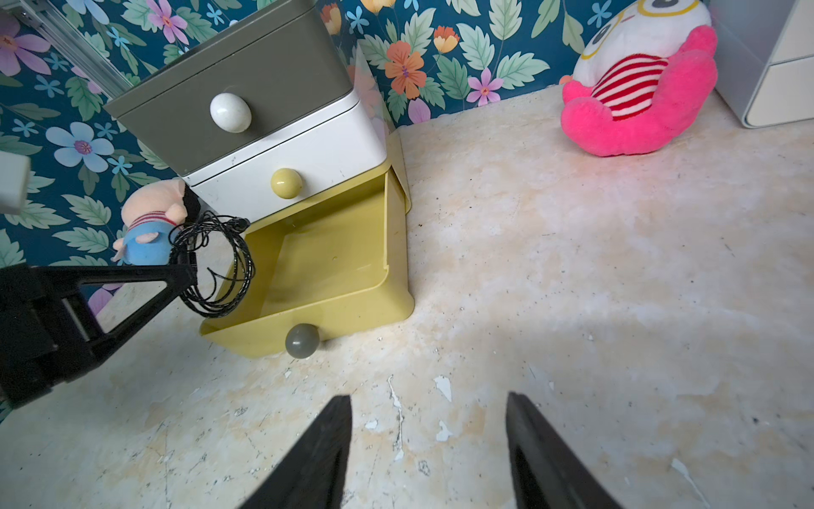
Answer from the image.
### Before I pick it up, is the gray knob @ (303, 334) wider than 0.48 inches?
Yep

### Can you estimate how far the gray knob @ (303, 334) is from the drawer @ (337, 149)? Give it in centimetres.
16.8

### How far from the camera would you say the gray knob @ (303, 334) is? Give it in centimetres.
25.3

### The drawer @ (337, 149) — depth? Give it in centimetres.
28.4

